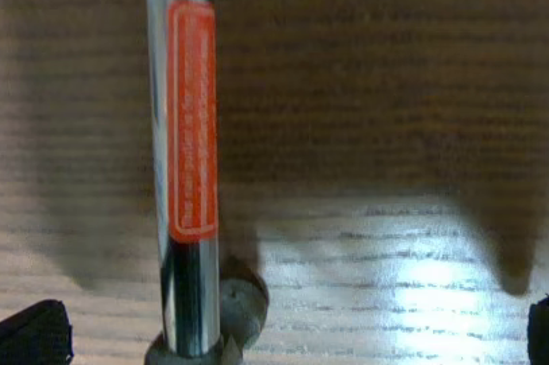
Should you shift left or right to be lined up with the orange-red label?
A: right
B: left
B
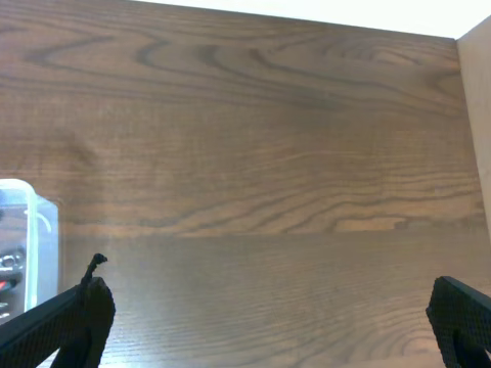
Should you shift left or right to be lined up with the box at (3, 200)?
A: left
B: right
A
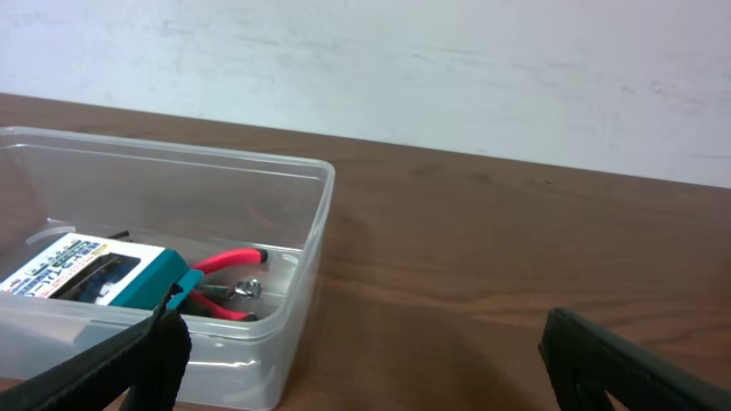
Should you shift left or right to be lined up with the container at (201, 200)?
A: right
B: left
B
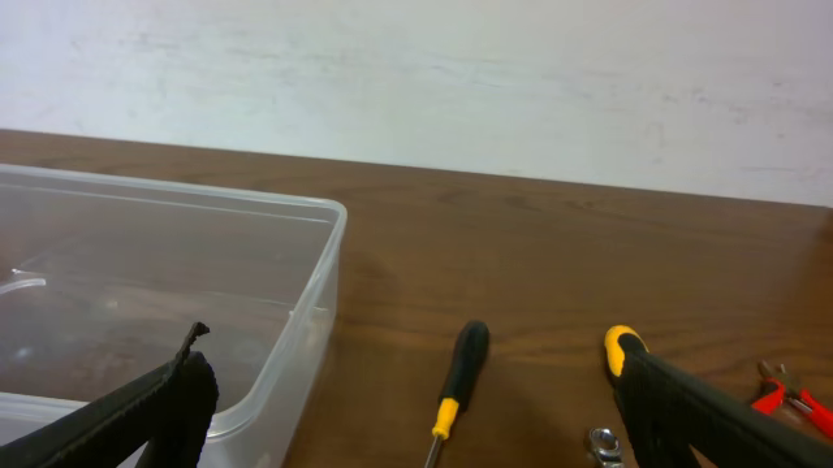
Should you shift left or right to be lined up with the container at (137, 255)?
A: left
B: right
A
